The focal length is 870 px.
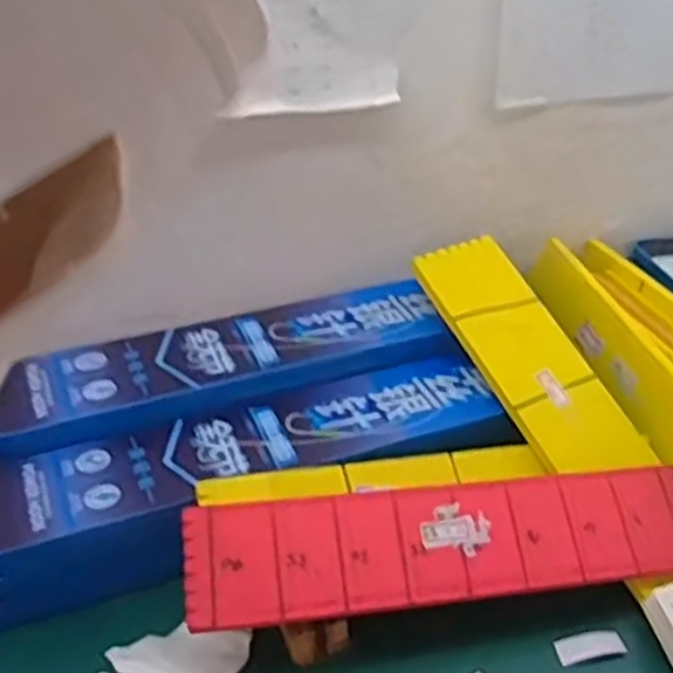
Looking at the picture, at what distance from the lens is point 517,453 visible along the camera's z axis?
2.116 feet

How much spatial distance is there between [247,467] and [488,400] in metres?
0.195

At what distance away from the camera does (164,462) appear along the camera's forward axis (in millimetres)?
633

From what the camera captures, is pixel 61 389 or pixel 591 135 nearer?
pixel 61 389

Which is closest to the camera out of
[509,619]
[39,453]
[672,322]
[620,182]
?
[509,619]

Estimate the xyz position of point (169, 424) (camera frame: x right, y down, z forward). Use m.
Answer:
(-0.121, 0.066, 0.671)

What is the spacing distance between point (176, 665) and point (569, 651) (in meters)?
0.256

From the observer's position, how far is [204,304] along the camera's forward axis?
74.5 centimetres

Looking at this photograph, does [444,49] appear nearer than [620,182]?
Yes

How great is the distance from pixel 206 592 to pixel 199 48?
0.431 meters

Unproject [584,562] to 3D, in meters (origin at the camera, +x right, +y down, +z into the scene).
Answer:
(0.171, 0.156, 0.576)

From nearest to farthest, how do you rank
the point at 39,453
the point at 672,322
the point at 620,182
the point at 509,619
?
1. the point at 509,619
2. the point at 39,453
3. the point at 672,322
4. the point at 620,182

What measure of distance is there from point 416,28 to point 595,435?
340 millimetres

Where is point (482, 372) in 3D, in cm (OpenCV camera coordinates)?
(11.7, 2.9, 68.8)

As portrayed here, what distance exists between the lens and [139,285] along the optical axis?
0.724 meters

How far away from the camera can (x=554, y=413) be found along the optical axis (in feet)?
2.179

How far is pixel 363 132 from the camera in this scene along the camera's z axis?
0.720m

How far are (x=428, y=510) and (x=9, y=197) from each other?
0.481 meters

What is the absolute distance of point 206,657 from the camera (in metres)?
0.560

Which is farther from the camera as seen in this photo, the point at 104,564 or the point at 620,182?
the point at 620,182

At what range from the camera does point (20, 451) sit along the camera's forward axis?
2.107 feet

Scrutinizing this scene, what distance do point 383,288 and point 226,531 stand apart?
0.287 m

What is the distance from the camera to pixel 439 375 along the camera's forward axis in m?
0.709
